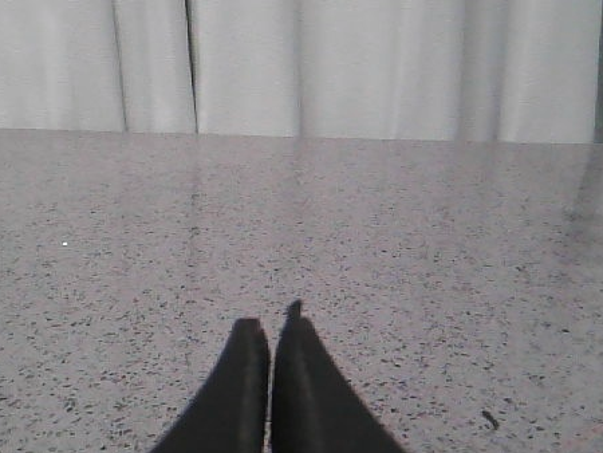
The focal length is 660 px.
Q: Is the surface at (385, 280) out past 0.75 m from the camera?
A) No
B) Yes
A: A
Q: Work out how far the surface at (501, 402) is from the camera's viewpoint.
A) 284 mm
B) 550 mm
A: A
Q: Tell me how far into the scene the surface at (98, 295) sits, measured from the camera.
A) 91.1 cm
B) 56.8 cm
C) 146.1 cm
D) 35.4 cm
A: D
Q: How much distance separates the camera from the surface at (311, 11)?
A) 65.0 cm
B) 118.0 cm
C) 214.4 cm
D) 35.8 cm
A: A
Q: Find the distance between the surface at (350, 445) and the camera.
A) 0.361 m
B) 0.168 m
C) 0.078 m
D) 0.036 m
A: C
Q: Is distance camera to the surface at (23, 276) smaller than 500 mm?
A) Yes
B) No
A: A
